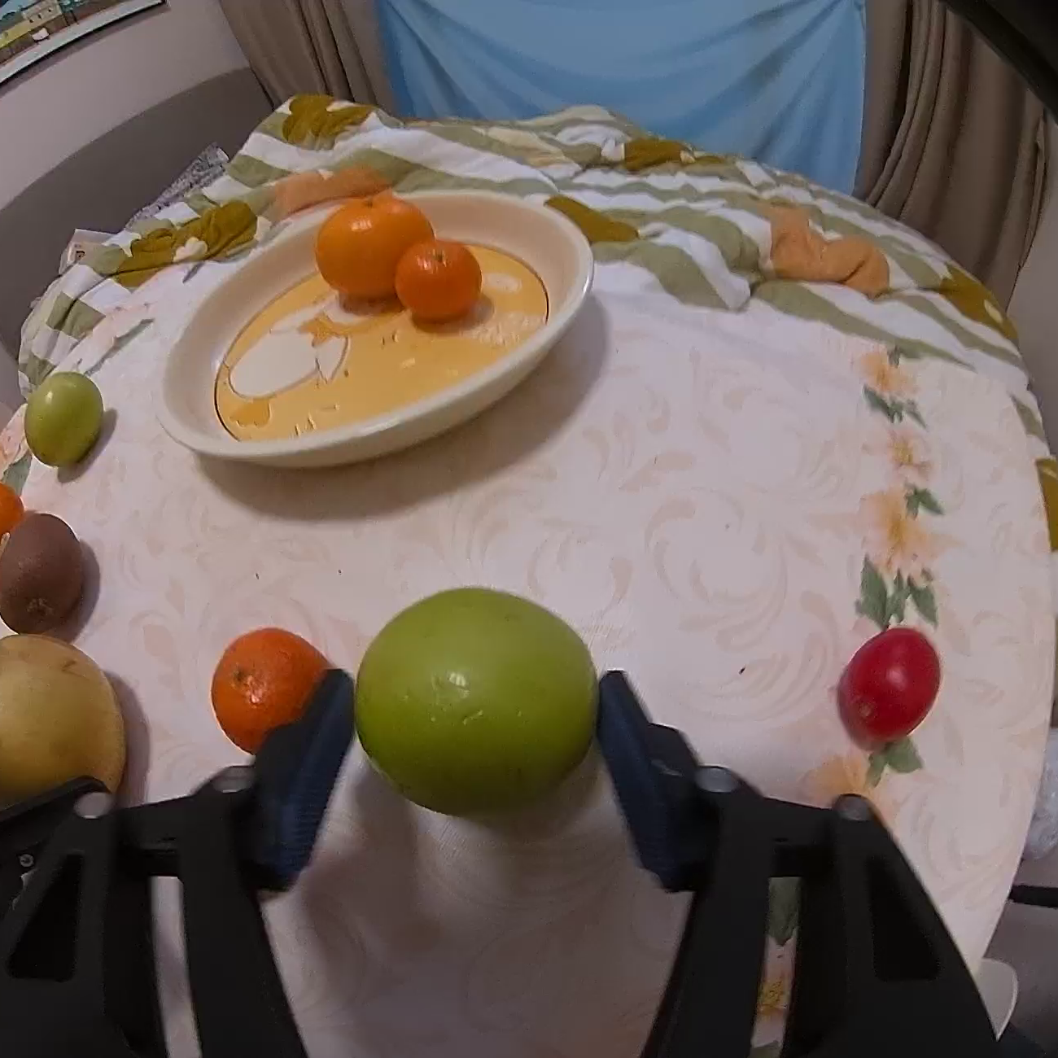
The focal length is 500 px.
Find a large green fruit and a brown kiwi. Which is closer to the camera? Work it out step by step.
Large green fruit: at (477, 688), depth ≈ 8.9 cm
Brown kiwi: at (43, 563), depth ≈ 15.1 cm
Depths: 8.9 < 15.1
Closer to the camera: large green fruit
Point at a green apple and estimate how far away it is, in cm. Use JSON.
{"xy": [65, 409], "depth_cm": 20.0}
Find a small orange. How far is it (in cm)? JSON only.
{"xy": [268, 670], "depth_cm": 11.7}
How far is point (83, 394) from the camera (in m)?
0.21
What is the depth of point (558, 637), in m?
0.10
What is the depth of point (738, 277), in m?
0.47
